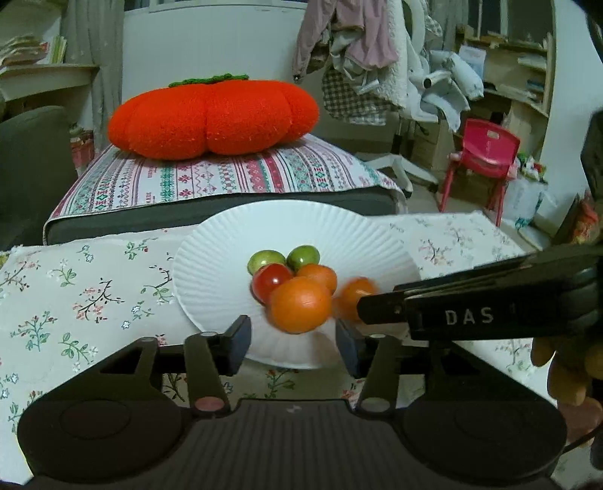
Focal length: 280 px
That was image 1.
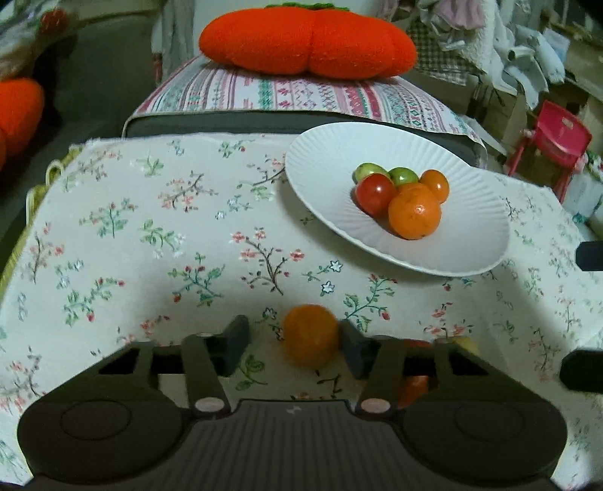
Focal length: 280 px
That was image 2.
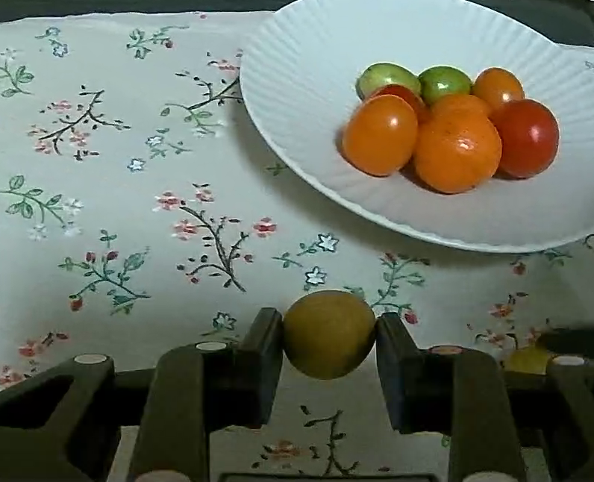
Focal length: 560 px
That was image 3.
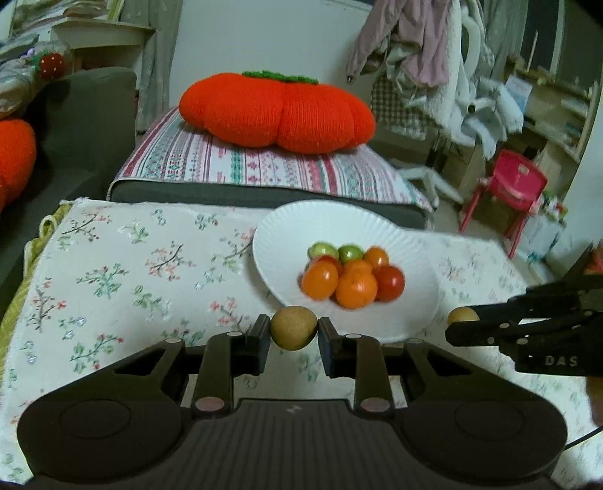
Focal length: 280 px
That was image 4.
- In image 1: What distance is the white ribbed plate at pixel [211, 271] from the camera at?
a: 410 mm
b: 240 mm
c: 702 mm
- b
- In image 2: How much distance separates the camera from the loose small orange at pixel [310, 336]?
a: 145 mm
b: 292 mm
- a
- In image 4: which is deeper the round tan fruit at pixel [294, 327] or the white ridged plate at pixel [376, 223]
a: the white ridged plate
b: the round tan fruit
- a
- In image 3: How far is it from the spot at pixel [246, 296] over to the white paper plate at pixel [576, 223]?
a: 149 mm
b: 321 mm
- a
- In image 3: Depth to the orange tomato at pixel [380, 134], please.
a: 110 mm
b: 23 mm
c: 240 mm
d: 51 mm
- c
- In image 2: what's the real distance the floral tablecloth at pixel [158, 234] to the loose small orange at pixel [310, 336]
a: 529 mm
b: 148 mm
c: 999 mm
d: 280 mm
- b
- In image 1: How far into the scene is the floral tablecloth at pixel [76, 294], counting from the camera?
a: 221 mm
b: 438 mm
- a
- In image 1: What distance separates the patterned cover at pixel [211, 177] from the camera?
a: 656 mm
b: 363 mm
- b
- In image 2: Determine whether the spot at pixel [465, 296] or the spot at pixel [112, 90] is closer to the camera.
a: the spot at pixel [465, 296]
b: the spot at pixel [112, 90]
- a
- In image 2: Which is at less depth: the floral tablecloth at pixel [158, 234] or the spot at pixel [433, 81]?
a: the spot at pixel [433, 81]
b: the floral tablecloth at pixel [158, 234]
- b
